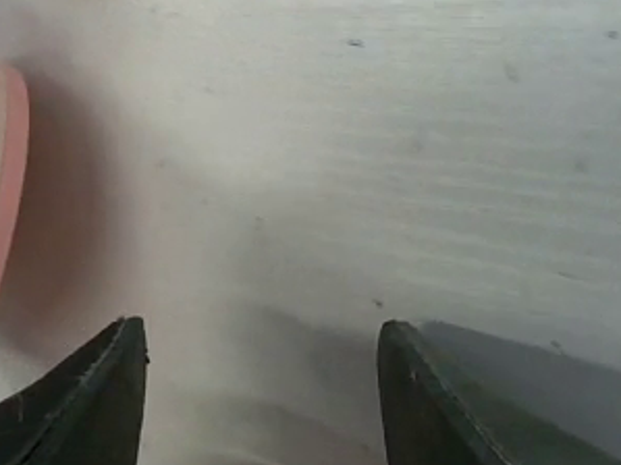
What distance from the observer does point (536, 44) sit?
129 mm

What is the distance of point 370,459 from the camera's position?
0.16m

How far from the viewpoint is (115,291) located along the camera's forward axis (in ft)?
0.66

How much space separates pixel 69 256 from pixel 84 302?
0.01 metres

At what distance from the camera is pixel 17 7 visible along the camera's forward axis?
209mm

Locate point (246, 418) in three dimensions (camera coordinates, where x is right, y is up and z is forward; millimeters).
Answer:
(-14, -41, 181)

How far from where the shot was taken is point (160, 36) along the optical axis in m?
0.18

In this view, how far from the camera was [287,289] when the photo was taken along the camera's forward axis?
16.8 cm

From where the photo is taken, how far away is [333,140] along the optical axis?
155 millimetres

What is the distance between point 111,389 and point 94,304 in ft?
0.31

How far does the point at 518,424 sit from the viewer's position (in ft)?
0.32

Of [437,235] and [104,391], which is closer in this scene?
[104,391]

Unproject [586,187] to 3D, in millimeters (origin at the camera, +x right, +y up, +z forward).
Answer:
(42, 7, 128)

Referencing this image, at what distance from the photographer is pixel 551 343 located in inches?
5.33

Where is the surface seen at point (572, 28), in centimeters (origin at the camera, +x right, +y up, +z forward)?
(3.9, 3.1, 12.6)

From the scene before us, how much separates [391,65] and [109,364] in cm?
7.1

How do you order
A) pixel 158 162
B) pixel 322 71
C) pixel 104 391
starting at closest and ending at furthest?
pixel 104 391, pixel 322 71, pixel 158 162

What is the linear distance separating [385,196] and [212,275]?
0.05 metres

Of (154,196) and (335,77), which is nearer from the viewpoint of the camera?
(335,77)

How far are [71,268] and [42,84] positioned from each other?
1.90 inches

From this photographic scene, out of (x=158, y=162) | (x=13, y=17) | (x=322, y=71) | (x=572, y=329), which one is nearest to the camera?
(x=572, y=329)

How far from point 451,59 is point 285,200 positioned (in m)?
0.04

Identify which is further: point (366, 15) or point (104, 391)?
point (366, 15)
